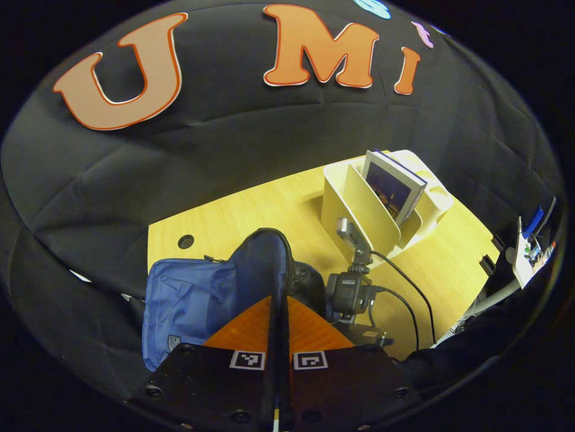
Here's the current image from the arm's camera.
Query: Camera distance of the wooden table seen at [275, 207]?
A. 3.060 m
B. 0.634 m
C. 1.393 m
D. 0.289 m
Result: B
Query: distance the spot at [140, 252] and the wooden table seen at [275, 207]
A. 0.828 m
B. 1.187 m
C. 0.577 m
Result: C
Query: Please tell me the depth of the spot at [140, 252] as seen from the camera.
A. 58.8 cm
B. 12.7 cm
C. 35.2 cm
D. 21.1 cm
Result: A
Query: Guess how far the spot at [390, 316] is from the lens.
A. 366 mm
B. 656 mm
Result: A
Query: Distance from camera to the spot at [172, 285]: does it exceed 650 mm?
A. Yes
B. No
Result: B
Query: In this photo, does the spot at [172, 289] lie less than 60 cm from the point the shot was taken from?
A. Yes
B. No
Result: A
